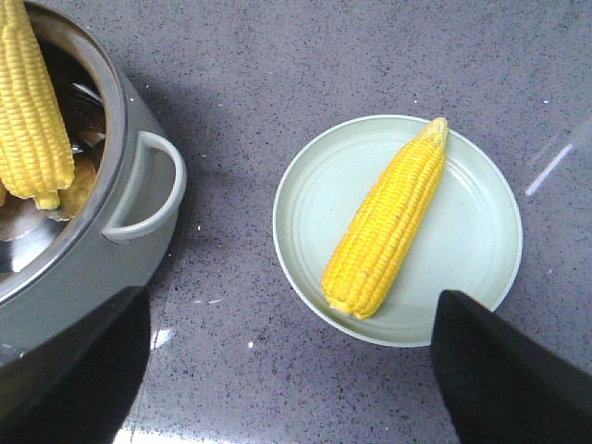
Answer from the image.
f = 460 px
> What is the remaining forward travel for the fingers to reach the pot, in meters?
0.145
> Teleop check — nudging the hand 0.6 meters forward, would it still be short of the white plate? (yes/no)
No
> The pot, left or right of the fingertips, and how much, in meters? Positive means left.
0.139
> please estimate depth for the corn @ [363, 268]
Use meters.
0.338
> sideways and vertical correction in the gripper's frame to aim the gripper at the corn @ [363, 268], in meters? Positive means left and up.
[-0.051, -0.092]
